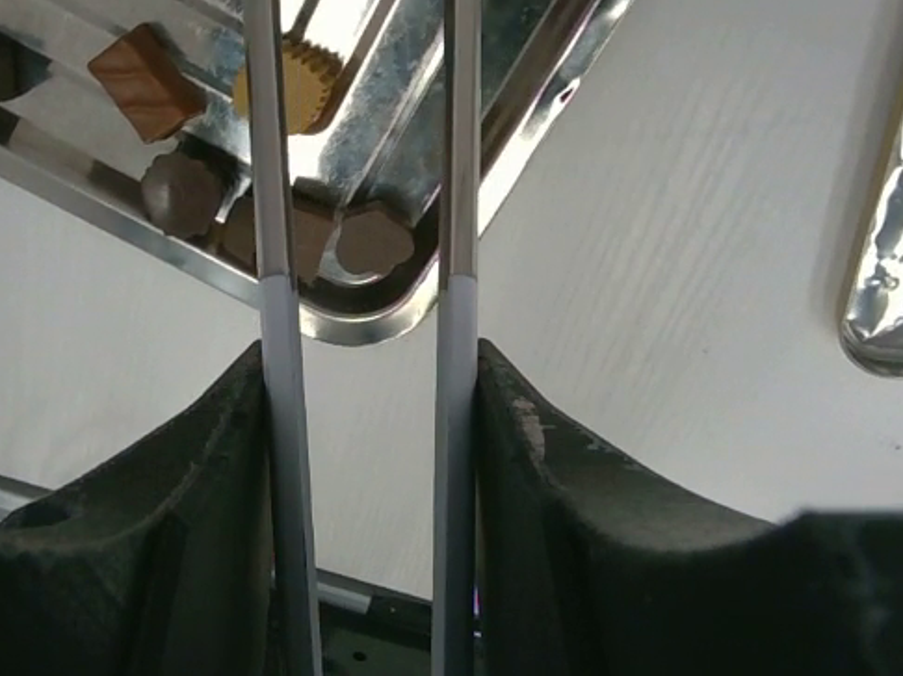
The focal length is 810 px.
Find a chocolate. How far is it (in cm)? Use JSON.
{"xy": [160, 99], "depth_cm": 25.9}
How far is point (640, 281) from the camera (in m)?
0.285
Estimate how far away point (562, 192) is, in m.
0.275
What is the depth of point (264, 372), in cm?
12.2
